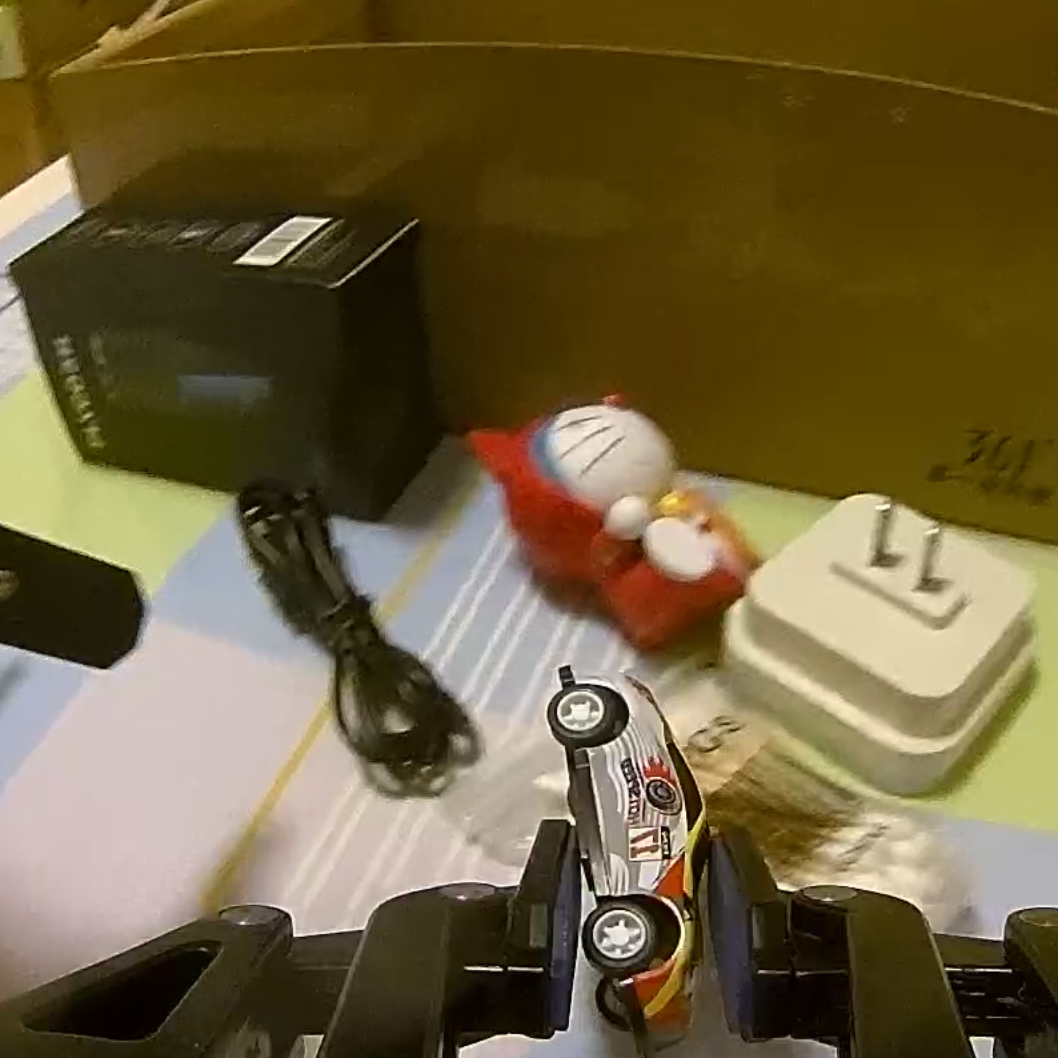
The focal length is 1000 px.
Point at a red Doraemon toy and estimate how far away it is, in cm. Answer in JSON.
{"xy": [596, 511], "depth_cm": 23.4}
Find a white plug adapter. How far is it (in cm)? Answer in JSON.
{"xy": [885, 630], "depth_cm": 21.6}
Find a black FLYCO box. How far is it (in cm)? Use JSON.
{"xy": [219, 353], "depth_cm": 25.1}
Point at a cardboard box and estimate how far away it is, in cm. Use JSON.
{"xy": [856, 215], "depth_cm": 22.5}
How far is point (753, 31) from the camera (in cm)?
37.6
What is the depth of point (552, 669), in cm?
24.3
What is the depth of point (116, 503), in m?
0.286
